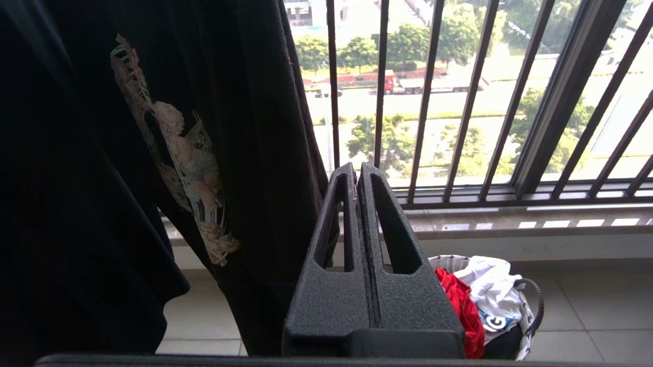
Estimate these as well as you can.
depth of pixel (x=423, y=146): 105 centimeters
far object pixel (x=616, y=142) vs pixel (x=315, y=20): Pixel (x=616, y=142)
depth to pixel (x=569, y=253): 119 centimeters
